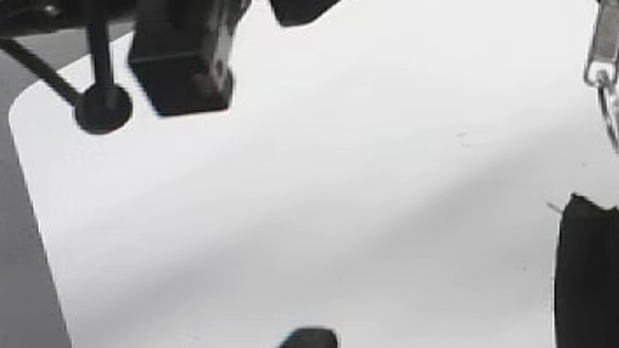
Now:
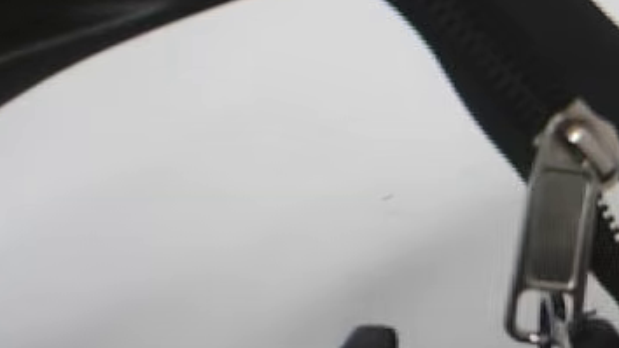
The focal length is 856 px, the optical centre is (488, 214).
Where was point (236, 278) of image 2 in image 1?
[354, 197]
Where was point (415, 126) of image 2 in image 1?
[480, 83]
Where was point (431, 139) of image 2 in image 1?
[493, 91]
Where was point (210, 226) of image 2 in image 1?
[329, 163]
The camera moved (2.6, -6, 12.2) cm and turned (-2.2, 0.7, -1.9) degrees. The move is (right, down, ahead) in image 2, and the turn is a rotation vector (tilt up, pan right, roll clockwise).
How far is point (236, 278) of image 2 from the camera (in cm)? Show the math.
Same point in image 1: (354, 197)
Lens distortion: small
With the camera's turn undone = (354, 197) rotated by (2.2, -0.7, 1.9) degrees = (344, 159)
Parallax in y = 159 - 278 = -119 px
Pixels from centre = 159 - 214 = -55 px
Depth = (focal length * move down - pixels from centre * move ahead) / parallax = (856 * (-6) - (-55) * 12.2) / (-119) = (-5136 - (-671)) / (-119) = -4465 / (-119) = 37.5 cm
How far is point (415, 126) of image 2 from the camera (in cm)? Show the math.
Same point in image 1: (480, 83)
Lens distortion: small
With the camera's turn undone = (480, 83) rotated by (2.2, -0.7, 1.9) degrees = (474, 49)
Parallax in y = 49 - 126 = -77 px
Pixels from centre = 49 - 214 = -165 px
Depth = (focal length * move down - pixels from centre * move ahead) / parallax = (856 * (-6) - (-165) * 12.2) / (-77) = (-5136 - (-2013)) / (-77) = -3123 / (-77) = 40.6 cm
